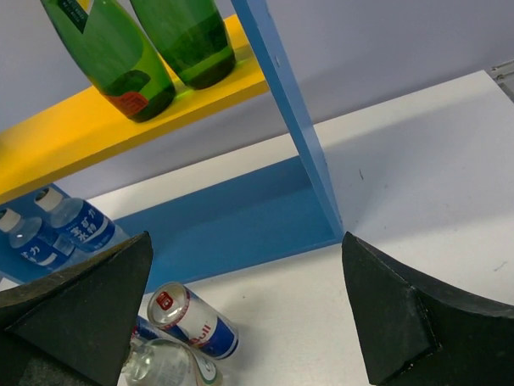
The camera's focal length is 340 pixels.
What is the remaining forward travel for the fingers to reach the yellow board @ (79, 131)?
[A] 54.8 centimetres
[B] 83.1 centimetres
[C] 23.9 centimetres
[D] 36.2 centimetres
[C]
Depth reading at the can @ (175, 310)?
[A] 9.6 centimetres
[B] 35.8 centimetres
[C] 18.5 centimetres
[B]
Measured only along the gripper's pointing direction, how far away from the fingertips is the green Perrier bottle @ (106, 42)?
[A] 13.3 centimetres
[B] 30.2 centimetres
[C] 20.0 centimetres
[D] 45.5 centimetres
[C]
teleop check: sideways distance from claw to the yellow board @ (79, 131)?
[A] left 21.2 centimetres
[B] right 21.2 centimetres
[A]
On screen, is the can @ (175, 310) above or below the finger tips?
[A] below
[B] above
[A]
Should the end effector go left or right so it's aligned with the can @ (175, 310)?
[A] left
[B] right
[A]
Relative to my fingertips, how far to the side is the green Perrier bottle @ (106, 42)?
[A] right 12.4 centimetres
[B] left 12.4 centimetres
[B]
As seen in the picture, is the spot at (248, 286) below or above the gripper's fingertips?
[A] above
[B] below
[B]
